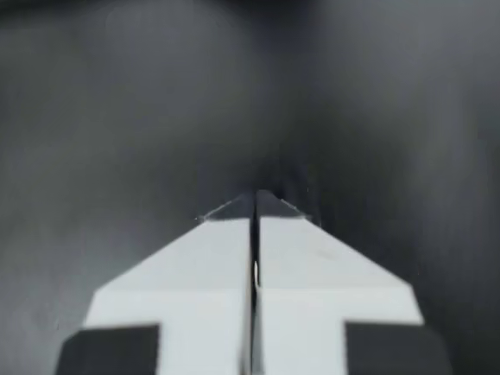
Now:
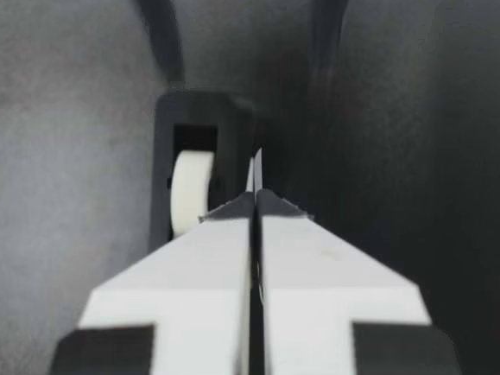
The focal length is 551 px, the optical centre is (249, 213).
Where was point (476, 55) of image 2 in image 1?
[495, 103]
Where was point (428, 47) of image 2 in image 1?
[449, 106]
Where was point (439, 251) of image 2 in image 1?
out of view
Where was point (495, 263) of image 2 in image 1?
out of view
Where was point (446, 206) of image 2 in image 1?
out of view
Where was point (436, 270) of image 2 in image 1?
out of view
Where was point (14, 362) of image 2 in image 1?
out of view
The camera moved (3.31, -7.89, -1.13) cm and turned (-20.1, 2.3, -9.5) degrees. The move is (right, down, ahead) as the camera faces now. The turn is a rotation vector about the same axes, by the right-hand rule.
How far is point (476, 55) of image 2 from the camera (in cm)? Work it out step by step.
Match in image 1: (495, 103)
Lens distortion: small
Without the rotation = (495, 103) rotated by (20.1, -2.3, 9.5) degrees = (532, -69)
Parallax in y = -69 - 55 = -124 px
Pixels from centre = -69 - 213 = -282 px
Depth = (focal length × move down - pixels from centre × move ahead) / parallax = (551 × (-7.89) - (-282) × (-1.13)) / (-124) = (-4347.39 - 318.66) / (-124) = -4666.05 / (-124) = 37.6 cm
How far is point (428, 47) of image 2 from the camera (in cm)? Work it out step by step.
Match in image 1: (449, 106)
Lens distortion: small
Without the rotation = (449, 106) rotated by (20.1, -2.3, 9.5) degrees = (482, -75)
Parallax in y = -75 - 47 = -122 px
Pixels from centre = -75 - 213 = -288 px
Depth = (focal length × move down - pixels from centre × move ahead) / parallax = (551 × (-7.89) - (-288) × (-1.13)) / (-122) = (-4347.39 - 325.44) / (-122) = -4672.83 / (-122) = 38.3 cm
